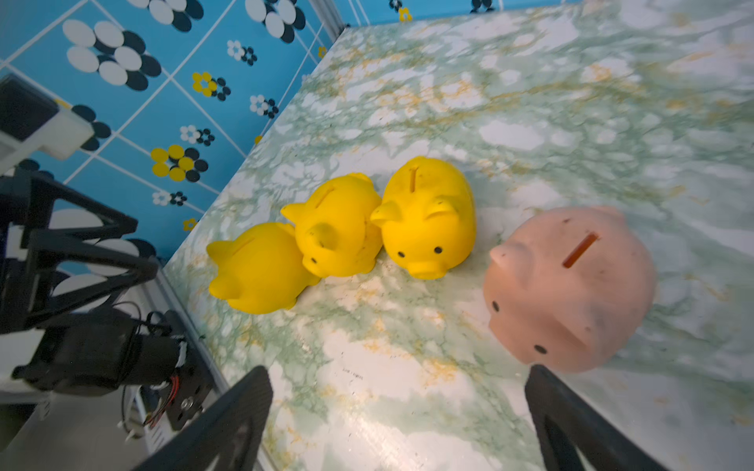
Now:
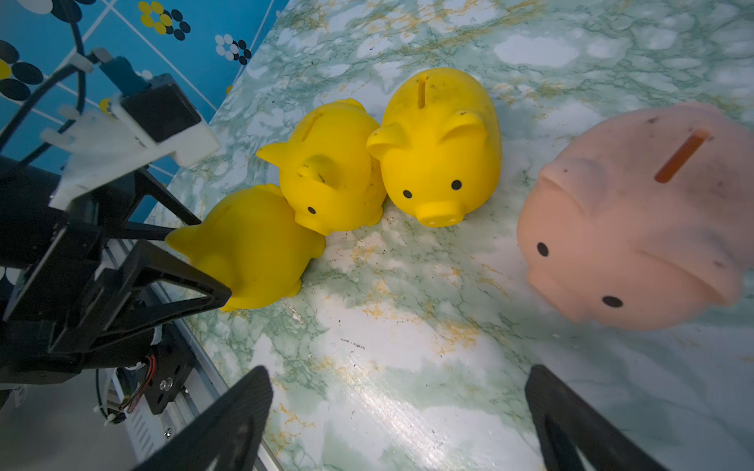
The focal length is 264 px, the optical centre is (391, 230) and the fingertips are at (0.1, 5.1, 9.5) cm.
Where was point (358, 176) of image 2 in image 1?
[356, 242]
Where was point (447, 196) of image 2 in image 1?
[431, 258]
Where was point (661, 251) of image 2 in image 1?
[562, 316]
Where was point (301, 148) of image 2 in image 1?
[314, 214]
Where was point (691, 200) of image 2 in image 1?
[583, 282]
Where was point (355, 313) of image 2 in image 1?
[356, 346]
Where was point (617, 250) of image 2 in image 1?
[539, 313]
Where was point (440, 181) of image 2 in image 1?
[425, 247]
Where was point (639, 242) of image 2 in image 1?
[550, 309]
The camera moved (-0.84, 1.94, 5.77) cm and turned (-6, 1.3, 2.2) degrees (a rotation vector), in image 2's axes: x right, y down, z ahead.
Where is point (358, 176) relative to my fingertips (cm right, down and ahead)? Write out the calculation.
In image 1: (356, 242)
Lens distortion: small, but non-square pixels can throw off triangulation
Estimated depth: about 22.7 cm
Right of the camera: about -2.9 cm
Down from the camera: about -4.3 cm
From the fingertips = (right, down, depth) - fingertips = (-2.9, -4.3, 22.7) - (0.1, 5.1, 9.5) = (-3.0, -9.4, 13.2) cm
Would the fingertips close on that exact spot? no
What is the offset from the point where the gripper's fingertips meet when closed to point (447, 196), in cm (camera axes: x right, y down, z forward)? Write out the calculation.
In image 1: (431, 258)
Lens distortion: small, but non-square pixels can throw off triangulation
Estimated depth: about 19.0 cm
Right of the camera: about 4.0 cm
Down from the camera: about -2.3 cm
From the fingertips = (right, down, depth) - fingertips = (4.0, -2.3, 19.0) - (0.1, 5.1, 9.5) = (3.9, -7.4, 9.5) cm
Would the fingertips close on that exact spot? no
